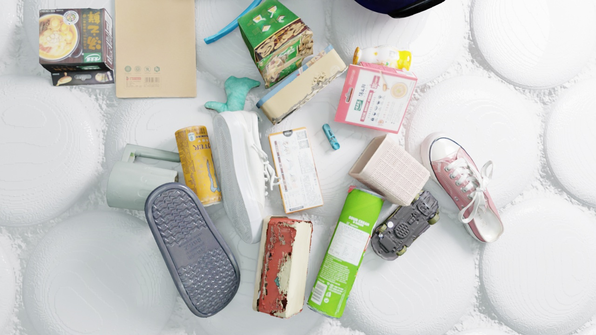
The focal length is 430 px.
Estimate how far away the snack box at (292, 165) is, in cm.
80.6
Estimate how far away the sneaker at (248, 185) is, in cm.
77.5
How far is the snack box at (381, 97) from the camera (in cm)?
79.0
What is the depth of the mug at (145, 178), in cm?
76.1
